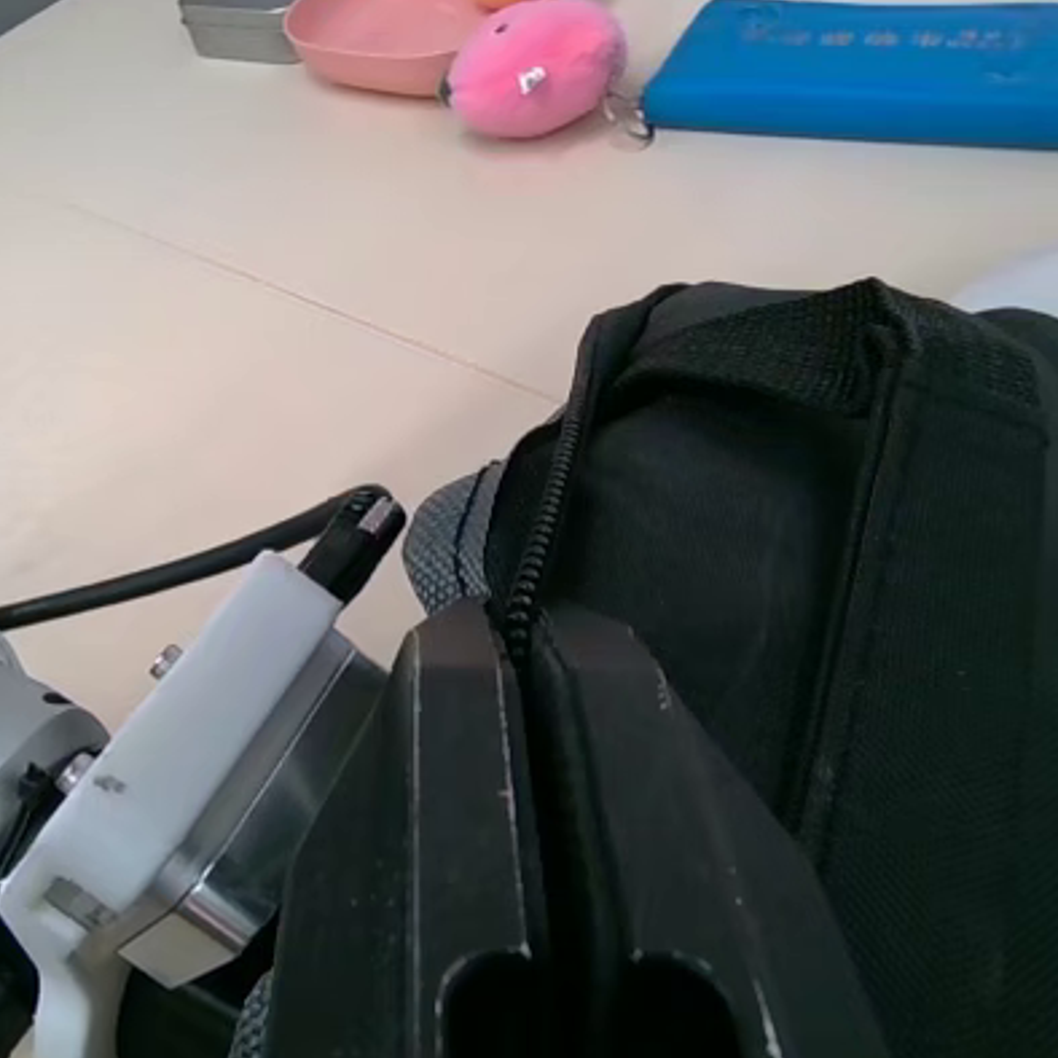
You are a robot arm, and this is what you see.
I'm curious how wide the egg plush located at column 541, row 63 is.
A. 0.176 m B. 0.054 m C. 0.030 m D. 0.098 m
B
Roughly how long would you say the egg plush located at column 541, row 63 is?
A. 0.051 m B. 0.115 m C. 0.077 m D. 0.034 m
C
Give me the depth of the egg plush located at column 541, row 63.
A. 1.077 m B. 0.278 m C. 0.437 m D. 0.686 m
C
